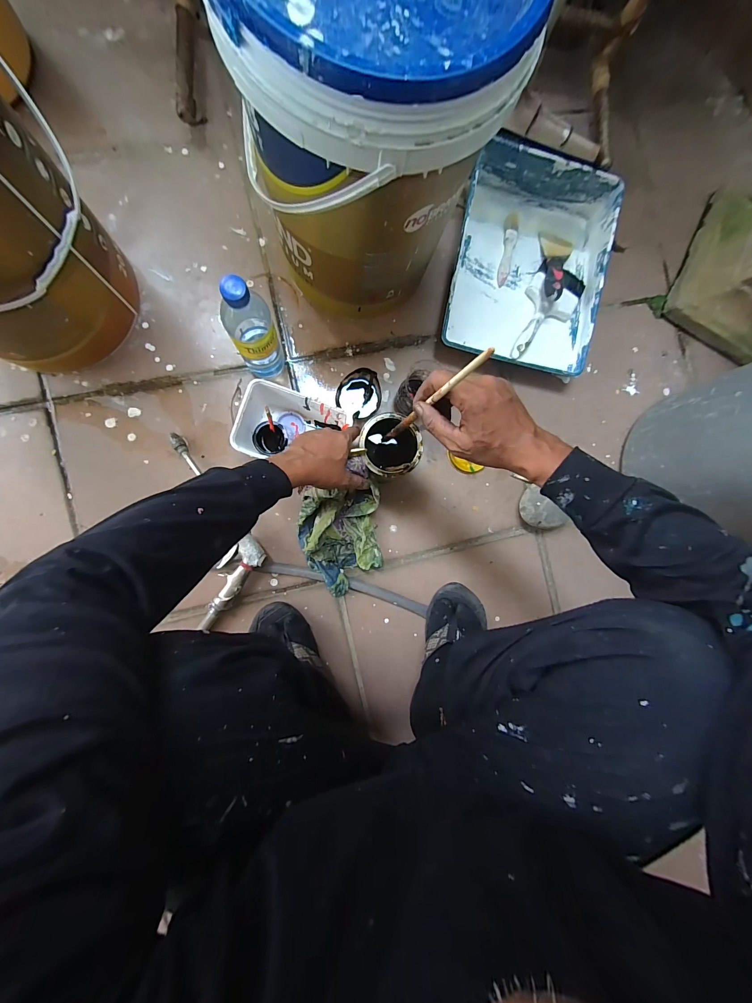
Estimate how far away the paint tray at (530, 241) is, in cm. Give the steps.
Opposite edges: (556, 153), (508, 363)
Actual size: about 40.6 cm
Size in pixels = sqrt((556 - 508)^2 + (363 - 153)^2) = 215 px
Focal length: about 340 px
Depth = focal length * actual size / size in pixels = 340 * 40.6 / 215 = 64.2 cm
